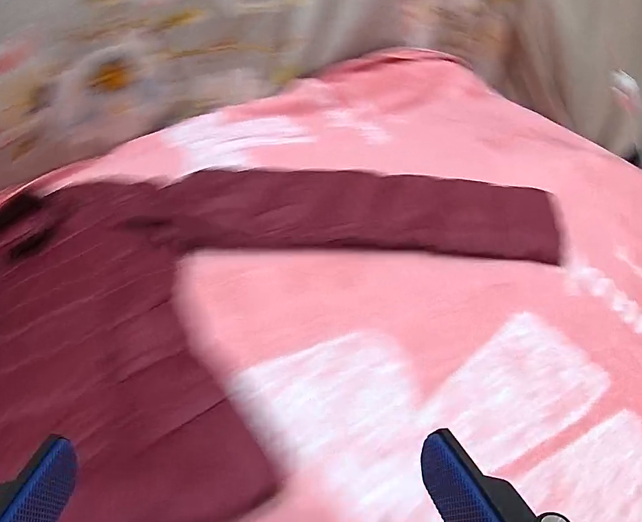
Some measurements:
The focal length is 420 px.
Tell me how far into the scene the jacket located at x=29, y=394 sits, measured from the camera. Answer: The estimated depth of the jacket located at x=29, y=394 from the camera is 282 millimeters.
Using depth, how far is the jacket located at x=29, y=394 from the point at x=298, y=120? Answer: The direct distance between the jacket located at x=29, y=394 and the point at x=298, y=120 works out to 620 millimeters.
How far off is the point at x=329, y=273 from the point at x=38, y=104? Answer: The distance separating the point at x=38, y=104 and the point at x=329, y=273 is roughly 551 millimeters.
What's the range from the camera to the point at x=294, y=273? Answer: Measured from the camera, the point at x=294, y=273 is 393 millimeters away.
Give an estimate of the distance between the point at x=294, y=273 and the point at x=175, y=493. Answer: The distance separating the point at x=294, y=273 and the point at x=175, y=493 is roughly 229 millimeters.
